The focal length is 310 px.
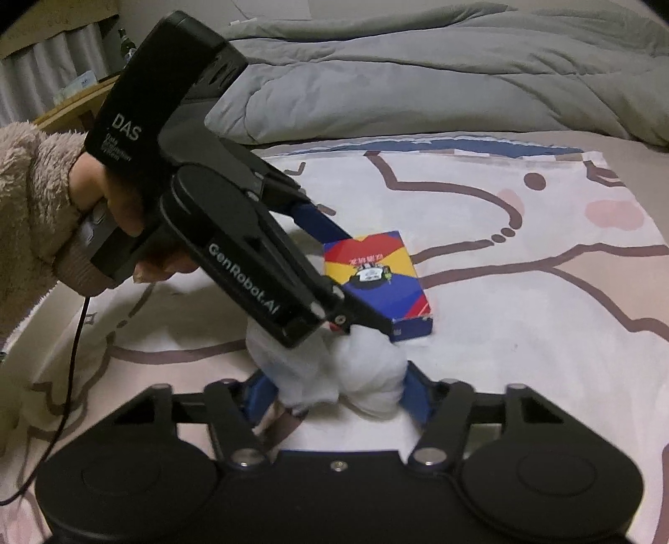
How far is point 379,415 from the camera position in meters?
0.146

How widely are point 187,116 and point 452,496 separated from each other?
165 mm

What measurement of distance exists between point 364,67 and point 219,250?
0.509m

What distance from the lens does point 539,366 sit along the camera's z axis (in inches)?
5.53

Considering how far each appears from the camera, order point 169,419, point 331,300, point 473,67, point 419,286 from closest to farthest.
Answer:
1. point 169,419
2. point 331,300
3. point 419,286
4. point 473,67

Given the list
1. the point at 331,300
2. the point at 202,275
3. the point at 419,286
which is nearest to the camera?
the point at 331,300

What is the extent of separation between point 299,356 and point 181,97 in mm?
112

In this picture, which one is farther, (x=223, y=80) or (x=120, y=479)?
(x=223, y=80)

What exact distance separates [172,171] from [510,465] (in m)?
0.145

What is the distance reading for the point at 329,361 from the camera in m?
0.123

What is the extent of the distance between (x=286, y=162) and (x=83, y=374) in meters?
0.309

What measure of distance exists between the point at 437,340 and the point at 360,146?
28.3 cm

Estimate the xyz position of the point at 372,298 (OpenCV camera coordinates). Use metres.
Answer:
(0.018, 0.005, 0.187)

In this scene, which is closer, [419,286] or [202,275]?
[419,286]

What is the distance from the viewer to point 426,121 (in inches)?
16.80

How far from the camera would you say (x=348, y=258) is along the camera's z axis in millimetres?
215

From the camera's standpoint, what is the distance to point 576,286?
0.167m

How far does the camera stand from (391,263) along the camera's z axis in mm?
203

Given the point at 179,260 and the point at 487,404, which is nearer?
the point at 487,404

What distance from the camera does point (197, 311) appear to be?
0.230 metres

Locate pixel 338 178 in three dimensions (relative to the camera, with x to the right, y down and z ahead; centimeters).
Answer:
(-0.3, -11.4, 30.2)

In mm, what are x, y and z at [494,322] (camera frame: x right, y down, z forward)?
(90, 18, 169)

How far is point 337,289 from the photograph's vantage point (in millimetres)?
140
